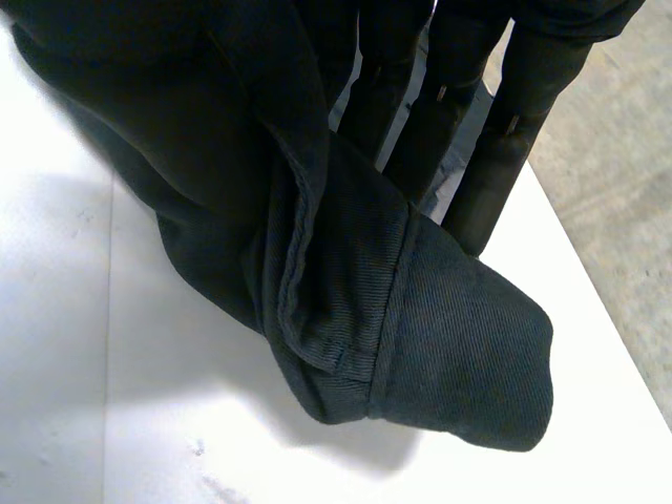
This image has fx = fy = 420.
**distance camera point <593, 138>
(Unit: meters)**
0.533 m from the camera.

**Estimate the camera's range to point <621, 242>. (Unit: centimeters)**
That's 49.4 cm.

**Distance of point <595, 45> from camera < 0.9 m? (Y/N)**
Y

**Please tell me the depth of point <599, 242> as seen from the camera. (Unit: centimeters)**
Close to 51.3 cm.

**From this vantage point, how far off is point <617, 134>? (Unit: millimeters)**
Looks like 513 mm.

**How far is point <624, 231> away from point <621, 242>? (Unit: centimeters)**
Close to 1.3 cm.

